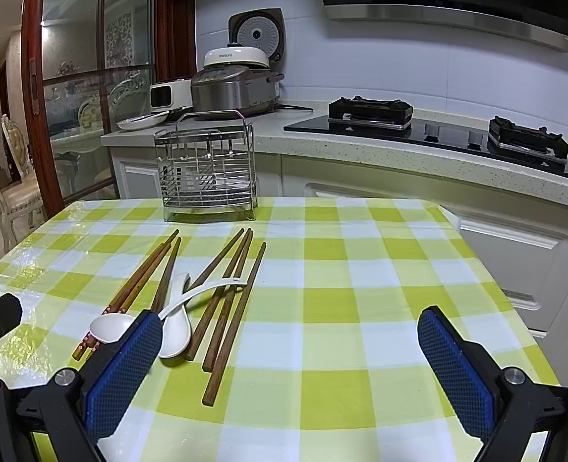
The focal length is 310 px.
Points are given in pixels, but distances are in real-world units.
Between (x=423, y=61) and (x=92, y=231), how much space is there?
1.12 m

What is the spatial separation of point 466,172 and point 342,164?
25.6 centimetres

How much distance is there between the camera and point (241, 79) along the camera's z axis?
0.90 metres

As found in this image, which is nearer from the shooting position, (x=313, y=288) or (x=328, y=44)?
(x=313, y=288)

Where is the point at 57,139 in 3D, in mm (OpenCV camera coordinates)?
(-910, -361, 935)

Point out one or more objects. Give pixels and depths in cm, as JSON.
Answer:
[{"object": "chopsticks", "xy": [226, 310], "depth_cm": 30.7}]

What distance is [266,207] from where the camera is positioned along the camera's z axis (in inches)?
21.57

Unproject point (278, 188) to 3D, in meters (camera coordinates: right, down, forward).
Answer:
(-0.013, -0.101, 0.731)

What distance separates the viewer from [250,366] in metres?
0.24

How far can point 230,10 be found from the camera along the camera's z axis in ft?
3.70

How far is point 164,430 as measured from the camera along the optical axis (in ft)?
0.60

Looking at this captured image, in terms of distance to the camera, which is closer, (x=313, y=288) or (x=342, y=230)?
(x=313, y=288)

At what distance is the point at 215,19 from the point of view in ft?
3.88

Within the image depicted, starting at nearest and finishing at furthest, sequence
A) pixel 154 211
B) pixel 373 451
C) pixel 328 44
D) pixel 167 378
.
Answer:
pixel 373 451, pixel 167 378, pixel 154 211, pixel 328 44

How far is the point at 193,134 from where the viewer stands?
42.3cm

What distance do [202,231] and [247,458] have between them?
0.36 m

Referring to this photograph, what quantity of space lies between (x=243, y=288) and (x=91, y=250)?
0.910ft

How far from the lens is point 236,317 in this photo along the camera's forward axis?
0.980 ft
